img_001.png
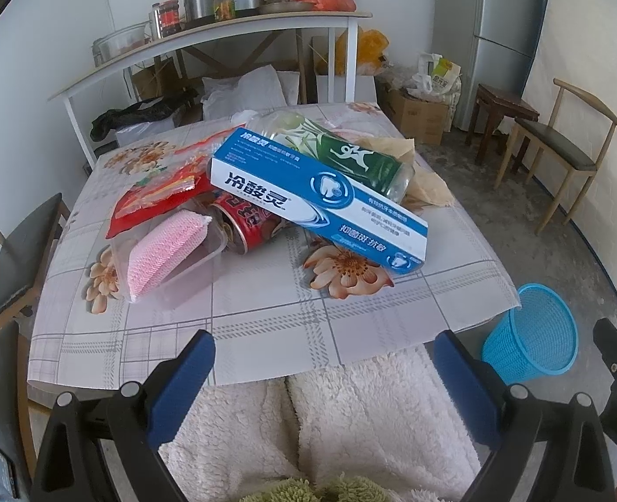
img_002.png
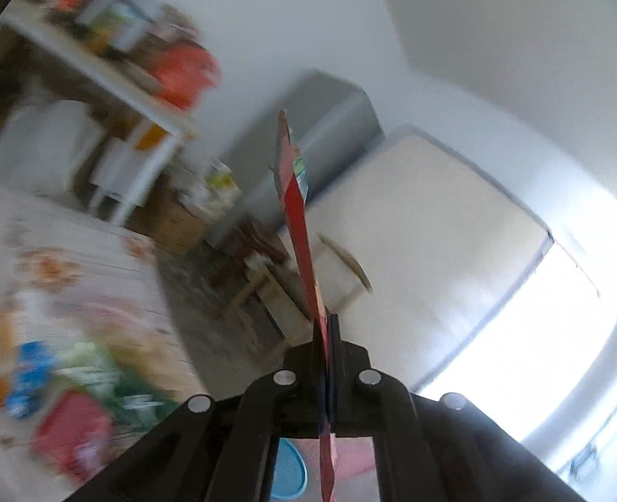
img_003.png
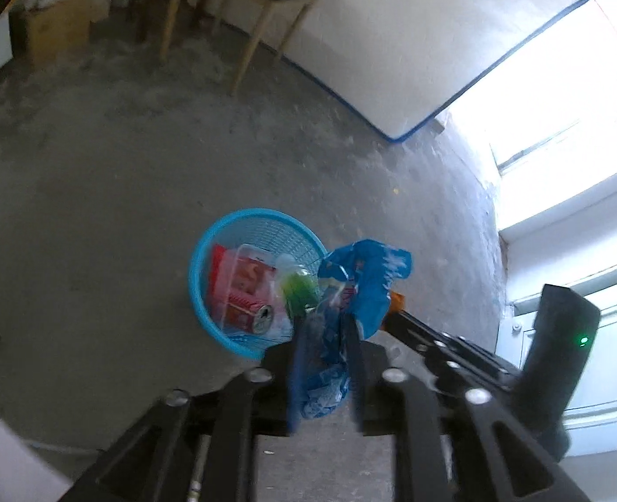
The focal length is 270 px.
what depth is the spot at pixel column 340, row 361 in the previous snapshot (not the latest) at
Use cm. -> Approx. 8.9 cm.
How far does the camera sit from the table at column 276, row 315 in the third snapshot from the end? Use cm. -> Approx. 22.0 cm.
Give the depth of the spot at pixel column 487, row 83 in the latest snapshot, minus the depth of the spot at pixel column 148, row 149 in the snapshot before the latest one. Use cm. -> 31.4 cm.
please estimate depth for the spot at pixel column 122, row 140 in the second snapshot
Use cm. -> Approx. 122.0 cm.
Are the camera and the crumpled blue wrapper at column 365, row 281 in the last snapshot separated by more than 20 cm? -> No.
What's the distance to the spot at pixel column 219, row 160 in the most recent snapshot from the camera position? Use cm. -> Approx. 69.1 cm.
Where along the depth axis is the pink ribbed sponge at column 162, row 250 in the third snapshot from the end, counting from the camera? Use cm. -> Approx. 18.3 cm.
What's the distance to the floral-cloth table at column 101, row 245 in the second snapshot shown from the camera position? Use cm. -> Approx. 41.3 cm.
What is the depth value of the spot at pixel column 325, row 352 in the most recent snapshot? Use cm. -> Approx. 11.3 cm.
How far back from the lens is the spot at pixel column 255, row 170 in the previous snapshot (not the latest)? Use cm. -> Approx. 186.5 cm.
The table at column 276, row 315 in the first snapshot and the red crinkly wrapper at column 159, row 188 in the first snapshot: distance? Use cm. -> Approx. 16.1 cm.
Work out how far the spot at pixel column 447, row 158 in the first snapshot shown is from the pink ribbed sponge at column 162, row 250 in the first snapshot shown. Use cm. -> Approx. 152.1 cm.
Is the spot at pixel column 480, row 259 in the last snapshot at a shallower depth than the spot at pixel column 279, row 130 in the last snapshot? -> No.
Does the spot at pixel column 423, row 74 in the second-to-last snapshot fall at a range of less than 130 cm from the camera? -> No.
